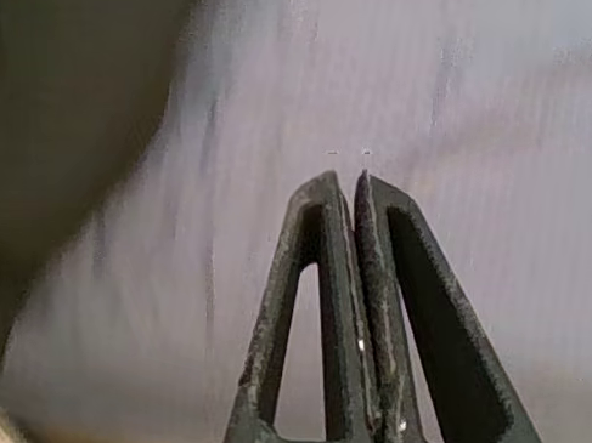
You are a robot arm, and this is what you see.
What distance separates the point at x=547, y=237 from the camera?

0.362 m.

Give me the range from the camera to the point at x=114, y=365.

0.367 m.

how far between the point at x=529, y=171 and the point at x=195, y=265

0.162 m.

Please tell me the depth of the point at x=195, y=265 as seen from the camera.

0.366 m.

